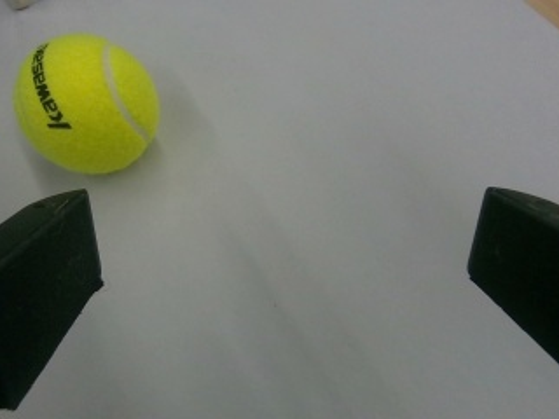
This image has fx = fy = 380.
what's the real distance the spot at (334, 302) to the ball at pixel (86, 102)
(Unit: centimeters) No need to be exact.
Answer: 15 cm
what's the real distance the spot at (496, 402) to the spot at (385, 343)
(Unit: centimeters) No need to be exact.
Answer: 6 cm
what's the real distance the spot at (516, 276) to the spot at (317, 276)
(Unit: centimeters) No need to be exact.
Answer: 12 cm
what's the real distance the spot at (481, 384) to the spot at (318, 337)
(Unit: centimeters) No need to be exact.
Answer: 8 cm
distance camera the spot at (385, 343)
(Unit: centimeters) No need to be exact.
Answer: 19 cm
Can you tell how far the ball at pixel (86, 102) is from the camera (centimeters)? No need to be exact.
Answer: 16 cm
